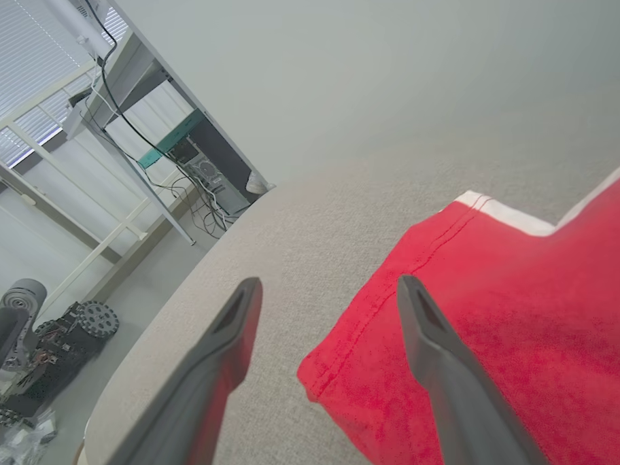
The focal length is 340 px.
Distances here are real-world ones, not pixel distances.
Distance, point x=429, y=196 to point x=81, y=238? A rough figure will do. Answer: 2.2m
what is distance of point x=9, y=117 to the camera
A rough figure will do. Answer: 1.8m
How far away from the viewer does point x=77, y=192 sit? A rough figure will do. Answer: 2.0m
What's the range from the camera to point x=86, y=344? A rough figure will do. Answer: 1.5m
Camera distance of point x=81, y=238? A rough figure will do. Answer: 2.0m
